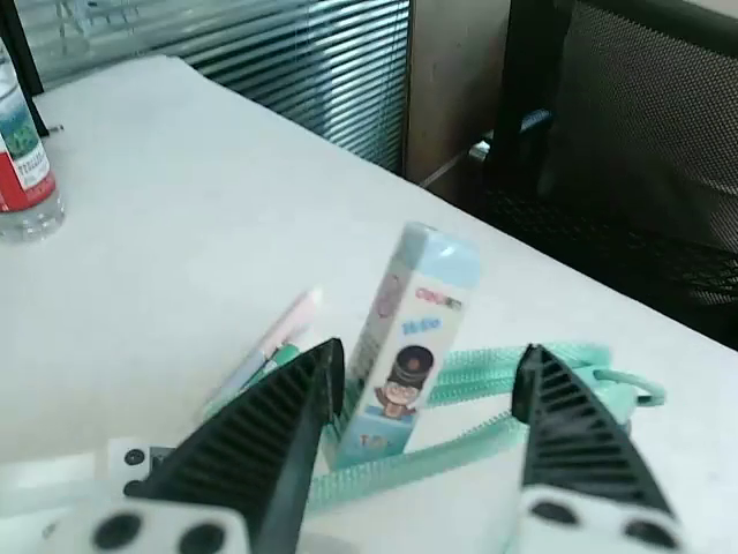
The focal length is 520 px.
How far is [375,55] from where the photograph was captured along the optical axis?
1107mm

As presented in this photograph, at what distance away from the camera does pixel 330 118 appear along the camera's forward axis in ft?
3.588

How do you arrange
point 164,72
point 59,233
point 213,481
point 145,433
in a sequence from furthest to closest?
point 164,72, point 59,233, point 145,433, point 213,481

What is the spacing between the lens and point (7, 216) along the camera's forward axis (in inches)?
16.46

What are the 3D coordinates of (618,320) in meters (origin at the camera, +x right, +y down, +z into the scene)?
(0.209, 0.038, 0.461)

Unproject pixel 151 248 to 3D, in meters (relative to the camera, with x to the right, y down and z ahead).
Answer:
(-0.196, -0.025, 0.445)

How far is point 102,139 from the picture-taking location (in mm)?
540

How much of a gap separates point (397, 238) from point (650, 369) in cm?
24.4

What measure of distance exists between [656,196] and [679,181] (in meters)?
0.034

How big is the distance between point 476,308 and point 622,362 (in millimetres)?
125

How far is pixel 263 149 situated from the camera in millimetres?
566

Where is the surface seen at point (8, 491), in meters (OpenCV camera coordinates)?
(-0.217, 0.124, 0.300)

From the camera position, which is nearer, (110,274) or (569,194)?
(110,274)

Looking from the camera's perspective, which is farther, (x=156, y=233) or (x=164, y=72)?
(x=164, y=72)

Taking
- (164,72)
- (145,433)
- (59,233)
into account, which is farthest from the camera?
(164,72)

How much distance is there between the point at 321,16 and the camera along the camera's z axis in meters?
0.942

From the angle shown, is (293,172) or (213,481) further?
(293,172)

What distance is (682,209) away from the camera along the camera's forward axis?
2.102 ft

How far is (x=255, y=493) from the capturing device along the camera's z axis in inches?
3.42

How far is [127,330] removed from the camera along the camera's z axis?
0.385 meters

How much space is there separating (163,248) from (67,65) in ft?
1.233

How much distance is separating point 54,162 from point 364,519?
444 mm

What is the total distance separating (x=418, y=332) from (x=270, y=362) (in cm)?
26.5
